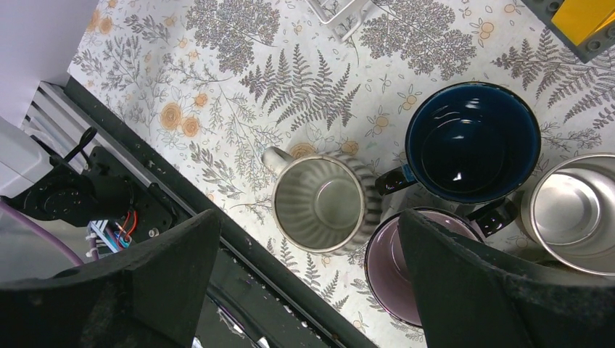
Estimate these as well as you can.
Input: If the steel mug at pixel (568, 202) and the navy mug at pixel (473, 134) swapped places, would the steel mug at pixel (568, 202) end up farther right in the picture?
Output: No.
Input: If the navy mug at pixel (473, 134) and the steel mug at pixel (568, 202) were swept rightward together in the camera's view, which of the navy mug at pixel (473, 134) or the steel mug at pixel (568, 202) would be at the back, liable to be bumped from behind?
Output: The navy mug.
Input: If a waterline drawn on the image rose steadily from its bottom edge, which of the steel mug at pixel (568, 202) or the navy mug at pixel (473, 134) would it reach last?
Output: The navy mug.
